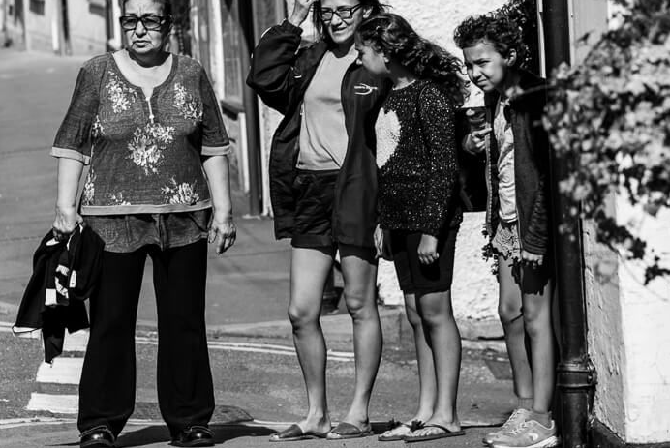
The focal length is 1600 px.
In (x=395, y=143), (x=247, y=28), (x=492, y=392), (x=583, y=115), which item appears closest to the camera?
(x=583, y=115)

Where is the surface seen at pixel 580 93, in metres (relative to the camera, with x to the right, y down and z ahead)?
(0.57, -0.30, 3.74)

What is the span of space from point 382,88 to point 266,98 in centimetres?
57

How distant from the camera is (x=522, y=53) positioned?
6553 millimetres

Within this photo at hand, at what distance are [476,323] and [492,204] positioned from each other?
150 inches

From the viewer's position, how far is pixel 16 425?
322 inches

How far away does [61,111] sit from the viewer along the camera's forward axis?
21640 mm

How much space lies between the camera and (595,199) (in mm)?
3793

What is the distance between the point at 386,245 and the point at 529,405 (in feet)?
3.19

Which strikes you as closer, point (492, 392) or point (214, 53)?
point (492, 392)

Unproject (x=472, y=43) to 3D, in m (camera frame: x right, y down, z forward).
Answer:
(0.55, -0.73, 6.46)

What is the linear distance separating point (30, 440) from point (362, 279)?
5.86ft

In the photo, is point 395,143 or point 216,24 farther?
point 216,24

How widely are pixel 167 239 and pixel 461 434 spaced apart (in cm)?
156

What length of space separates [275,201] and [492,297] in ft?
12.1

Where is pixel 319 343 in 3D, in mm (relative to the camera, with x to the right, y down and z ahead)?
(-72, 537, 7216)

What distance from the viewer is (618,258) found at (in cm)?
526

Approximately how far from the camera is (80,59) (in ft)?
99.3

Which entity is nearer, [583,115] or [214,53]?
[583,115]

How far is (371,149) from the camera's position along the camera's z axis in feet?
23.0

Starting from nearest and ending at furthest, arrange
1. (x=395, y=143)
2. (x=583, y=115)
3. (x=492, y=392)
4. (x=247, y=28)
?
(x=583, y=115), (x=395, y=143), (x=492, y=392), (x=247, y=28)

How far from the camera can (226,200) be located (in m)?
7.06

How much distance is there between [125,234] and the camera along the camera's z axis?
22.7 feet
